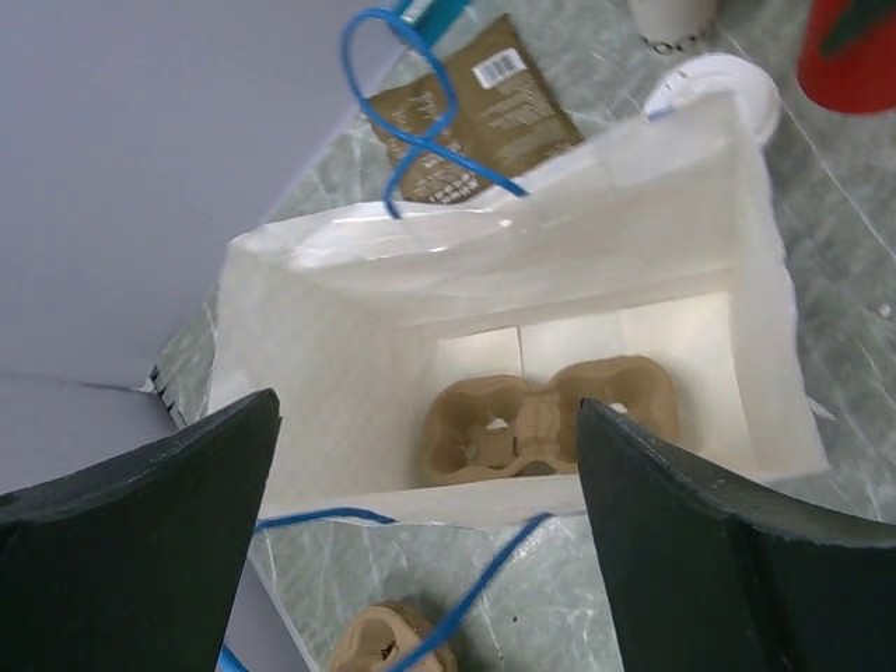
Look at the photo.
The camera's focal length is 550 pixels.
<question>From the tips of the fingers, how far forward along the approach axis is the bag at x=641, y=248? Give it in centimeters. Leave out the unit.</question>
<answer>19.1</answer>
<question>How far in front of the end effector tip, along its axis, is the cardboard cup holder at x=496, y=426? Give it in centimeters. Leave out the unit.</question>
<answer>18.6</answer>
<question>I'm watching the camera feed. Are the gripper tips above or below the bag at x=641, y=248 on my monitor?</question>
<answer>below</answer>
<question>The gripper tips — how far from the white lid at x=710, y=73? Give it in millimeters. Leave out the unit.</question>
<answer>365</answer>
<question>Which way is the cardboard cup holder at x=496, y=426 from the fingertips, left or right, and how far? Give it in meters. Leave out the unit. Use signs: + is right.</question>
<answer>0.051</answer>
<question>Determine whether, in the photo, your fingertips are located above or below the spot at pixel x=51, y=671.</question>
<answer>above</answer>
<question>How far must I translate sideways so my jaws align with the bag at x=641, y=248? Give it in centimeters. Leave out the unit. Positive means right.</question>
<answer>13.0</answer>
